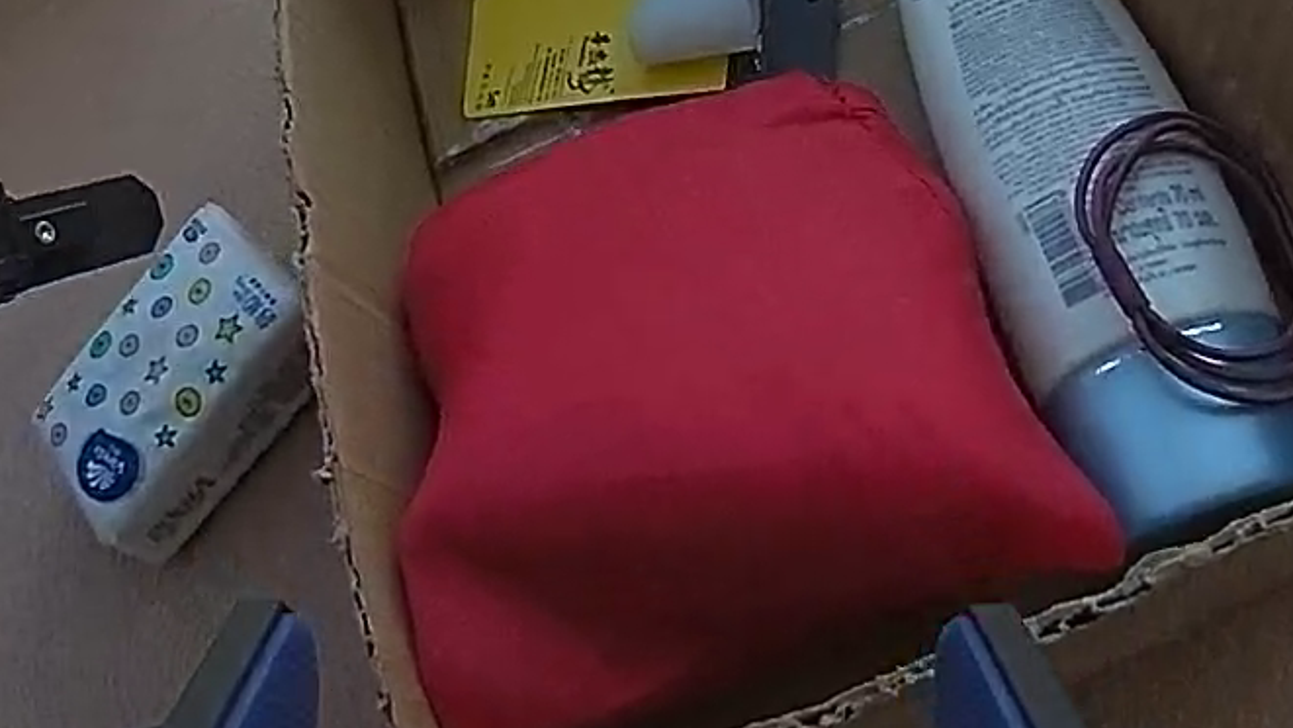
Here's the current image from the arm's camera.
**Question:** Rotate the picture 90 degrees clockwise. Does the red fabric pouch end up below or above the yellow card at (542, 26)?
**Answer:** below

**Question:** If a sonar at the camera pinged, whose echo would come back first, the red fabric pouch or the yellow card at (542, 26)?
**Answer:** the red fabric pouch

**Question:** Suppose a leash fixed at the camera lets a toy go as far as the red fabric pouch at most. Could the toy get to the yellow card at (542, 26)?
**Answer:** no

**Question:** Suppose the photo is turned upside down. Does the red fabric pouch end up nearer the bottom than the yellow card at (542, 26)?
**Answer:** no

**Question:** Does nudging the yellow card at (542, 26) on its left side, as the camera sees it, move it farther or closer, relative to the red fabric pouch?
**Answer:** closer

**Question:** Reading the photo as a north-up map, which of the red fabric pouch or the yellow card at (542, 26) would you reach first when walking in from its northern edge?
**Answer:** the yellow card

